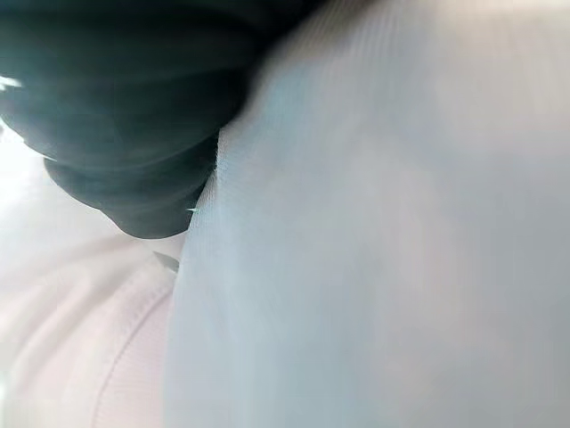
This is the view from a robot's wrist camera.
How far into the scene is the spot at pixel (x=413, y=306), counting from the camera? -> 3.0 in.
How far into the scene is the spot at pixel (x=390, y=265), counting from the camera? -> 3.0 in.
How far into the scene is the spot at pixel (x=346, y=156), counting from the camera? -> 3.2 in.
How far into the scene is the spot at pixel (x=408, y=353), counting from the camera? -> 3.0 in.
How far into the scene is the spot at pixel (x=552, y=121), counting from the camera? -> 2.4 in.
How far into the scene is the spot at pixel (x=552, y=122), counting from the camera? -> 2.4 in.
